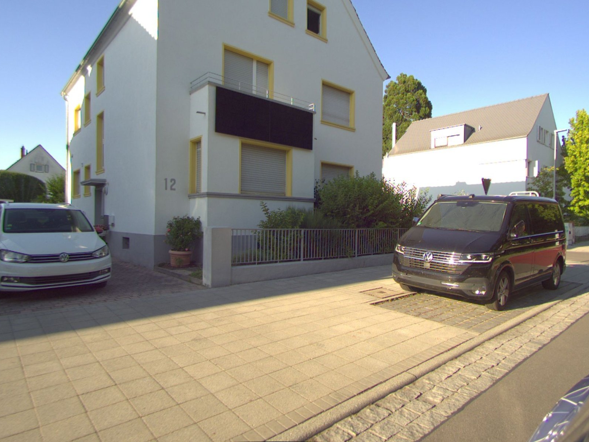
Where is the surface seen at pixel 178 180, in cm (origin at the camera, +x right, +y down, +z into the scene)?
(-314, -105, 976)

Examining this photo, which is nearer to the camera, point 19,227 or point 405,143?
point 19,227

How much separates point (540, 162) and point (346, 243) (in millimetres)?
27383

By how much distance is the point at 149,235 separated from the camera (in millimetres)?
9560

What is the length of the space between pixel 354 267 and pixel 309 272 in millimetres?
1684

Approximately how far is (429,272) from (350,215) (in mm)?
4124

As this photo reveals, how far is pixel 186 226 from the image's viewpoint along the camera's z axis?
9.08m

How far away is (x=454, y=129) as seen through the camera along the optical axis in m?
32.5

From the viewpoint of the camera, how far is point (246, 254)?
27.3 ft

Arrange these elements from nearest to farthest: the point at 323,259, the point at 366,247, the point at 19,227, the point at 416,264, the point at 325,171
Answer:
the point at 416,264 → the point at 19,227 → the point at 323,259 → the point at 366,247 → the point at 325,171

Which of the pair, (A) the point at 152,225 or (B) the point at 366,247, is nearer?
(A) the point at 152,225

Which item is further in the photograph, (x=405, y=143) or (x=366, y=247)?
(x=405, y=143)

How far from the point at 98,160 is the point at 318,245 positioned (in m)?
9.68

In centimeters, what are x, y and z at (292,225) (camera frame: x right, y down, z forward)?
(-6, 11, 914)

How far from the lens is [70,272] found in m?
5.95

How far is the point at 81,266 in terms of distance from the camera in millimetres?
6068

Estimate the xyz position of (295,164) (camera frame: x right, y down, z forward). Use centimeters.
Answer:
(1, -166, 1124)

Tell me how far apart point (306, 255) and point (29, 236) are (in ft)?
19.0

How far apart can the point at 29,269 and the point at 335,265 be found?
654cm

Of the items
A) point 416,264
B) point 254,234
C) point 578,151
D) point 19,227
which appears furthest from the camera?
point 578,151

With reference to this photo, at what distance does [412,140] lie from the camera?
36994 millimetres

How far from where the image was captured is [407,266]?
6735mm

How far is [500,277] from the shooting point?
6158mm
